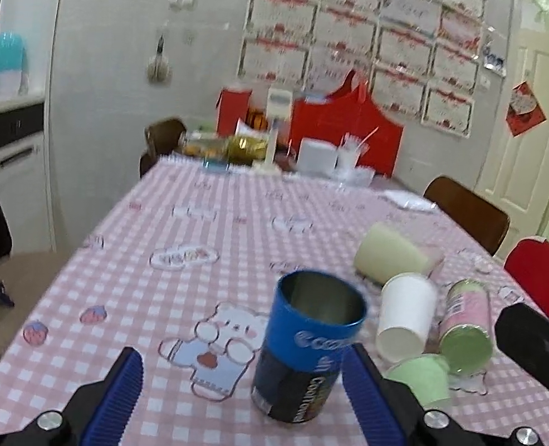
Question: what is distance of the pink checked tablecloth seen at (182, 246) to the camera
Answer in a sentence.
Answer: From the viewpoint of this photo, the pink checked tablecloth seen at (182, 246) is 473 mm away.

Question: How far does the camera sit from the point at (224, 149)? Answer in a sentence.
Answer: The z-distance from the camera to the point at (224, 149) is 990 mm.

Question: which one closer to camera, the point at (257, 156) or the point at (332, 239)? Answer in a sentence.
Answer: Out of the point at (257, 156) and the point at (332, 239), closest to the camera is the point at (332, 239).

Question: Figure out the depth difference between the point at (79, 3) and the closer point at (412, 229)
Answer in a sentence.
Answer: With the point at (412, 229) set to zero depth, the point at (79, 3) sits at 317 mm.

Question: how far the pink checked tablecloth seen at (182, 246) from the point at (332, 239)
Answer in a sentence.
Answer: Between the pink checked tablecloth seen at (182, 246) and the point at (332, 239), the distance is 265 mm.

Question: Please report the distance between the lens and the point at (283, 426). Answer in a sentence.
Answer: From where the picture was taken, the point at (283, 426) is about 239 mm away.

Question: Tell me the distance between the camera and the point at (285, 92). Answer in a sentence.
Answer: The z-distance from the camera to the point at (285, 92) is 866 mm.

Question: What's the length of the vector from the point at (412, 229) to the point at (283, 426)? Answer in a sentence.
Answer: Between the point at (412, 229) and the point at (283, 426), the distance is 616 mm.

